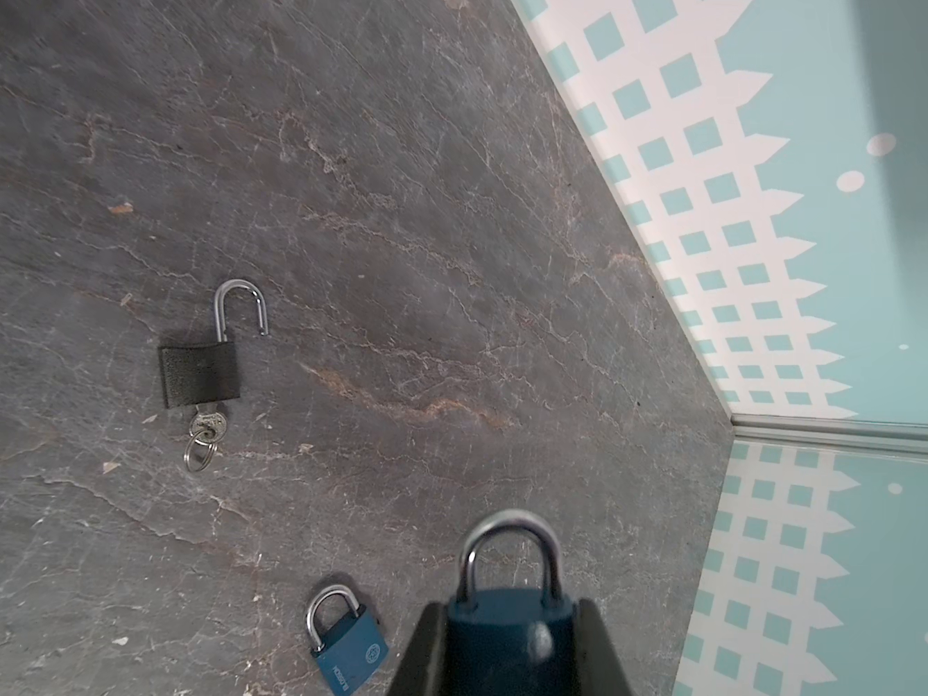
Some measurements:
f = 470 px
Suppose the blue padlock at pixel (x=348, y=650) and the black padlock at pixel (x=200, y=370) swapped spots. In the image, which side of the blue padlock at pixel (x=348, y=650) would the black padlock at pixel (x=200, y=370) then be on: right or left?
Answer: Right.
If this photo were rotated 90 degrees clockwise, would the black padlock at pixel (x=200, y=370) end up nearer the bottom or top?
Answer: Top.
